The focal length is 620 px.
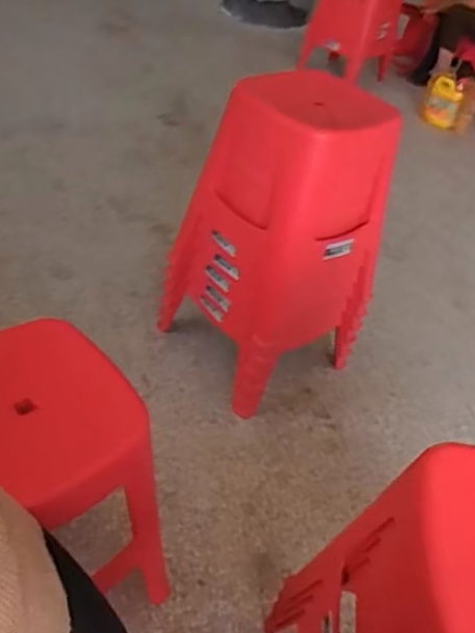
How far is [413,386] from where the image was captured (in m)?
1.636

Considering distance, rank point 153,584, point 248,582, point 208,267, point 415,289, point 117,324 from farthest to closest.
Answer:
point 415,289
point 117,324
point 208,267
point 248,582
point 153,584

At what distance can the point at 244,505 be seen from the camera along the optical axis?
131.9 cm

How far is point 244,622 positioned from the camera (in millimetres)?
1155

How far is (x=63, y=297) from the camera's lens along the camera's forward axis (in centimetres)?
168.6

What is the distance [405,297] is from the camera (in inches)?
74.73

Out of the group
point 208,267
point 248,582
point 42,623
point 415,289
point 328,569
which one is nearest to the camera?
point 42,623

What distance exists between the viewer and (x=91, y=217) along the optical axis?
1979mm

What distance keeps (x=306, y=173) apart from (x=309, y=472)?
2.143ft

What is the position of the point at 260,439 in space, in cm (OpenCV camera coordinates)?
(4.9, 27.7, 145.5)

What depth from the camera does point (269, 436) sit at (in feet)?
4.820

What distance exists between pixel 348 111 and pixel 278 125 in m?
0.152

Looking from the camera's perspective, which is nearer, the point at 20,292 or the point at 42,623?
the point at 42,623

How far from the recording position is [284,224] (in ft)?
4.194

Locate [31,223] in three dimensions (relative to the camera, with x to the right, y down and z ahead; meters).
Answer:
(-0.666, -0.301, 1.954)

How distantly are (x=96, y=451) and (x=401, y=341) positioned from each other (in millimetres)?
1129

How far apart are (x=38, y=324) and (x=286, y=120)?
1.972ft

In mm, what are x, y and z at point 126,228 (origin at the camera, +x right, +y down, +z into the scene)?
(-356, -284, 1965)

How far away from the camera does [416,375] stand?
167.0 cm

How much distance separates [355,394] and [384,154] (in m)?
0.628

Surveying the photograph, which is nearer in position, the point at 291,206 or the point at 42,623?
the point at 42,623

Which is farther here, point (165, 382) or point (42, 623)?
point (165, 382)

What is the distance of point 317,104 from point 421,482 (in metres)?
0.784
